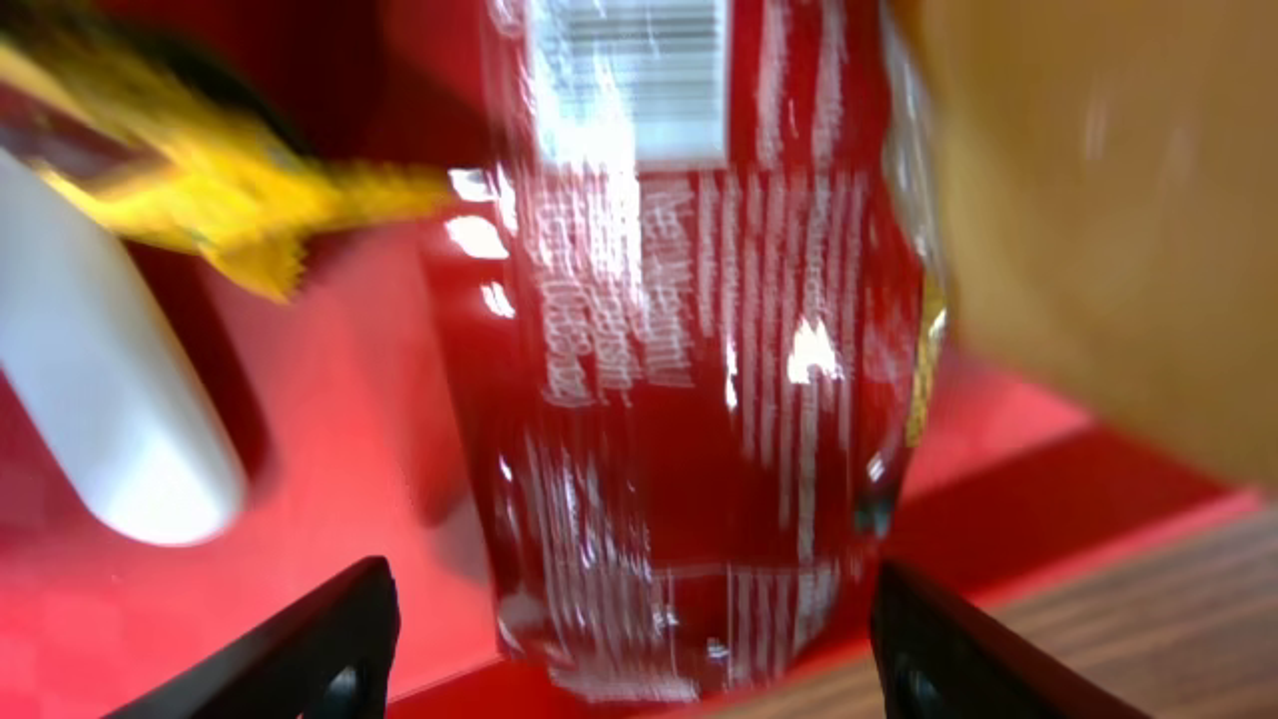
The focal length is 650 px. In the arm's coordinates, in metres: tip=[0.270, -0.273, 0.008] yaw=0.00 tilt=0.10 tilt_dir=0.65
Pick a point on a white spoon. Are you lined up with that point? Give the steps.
White spoon: at (100, 400)
Spot straight below the gripper: (626, 509)
Offset right in the picture ≈ -0.072 m
Offset up in the picture ≈ 0.028 m
Picture right, in the arm's axes = (cos(yaw), sin(yaw)) = (cos(0.00), sin(0.00)) = (1.000, 0.000)
Picture up, in the arm's axes = (-sin(yaw), cos(yaw)) = (0.000, 1.000)
Move = offset right × picture right + offset up × picture up = -0.072 × (1.000, 0.000) + 0.028 × (0.000, 1.000) = (-0.072, 0.028) m
New position = tip + move = (0.270, -0.273) + (-0.072, 0.028) = (0.198, -0.245) m
Distance to move = √((-0.072)² + 0.028²) = 0.077 m
Lined up (within 0.02 m)? 0.077 ≥ 0.02, so no
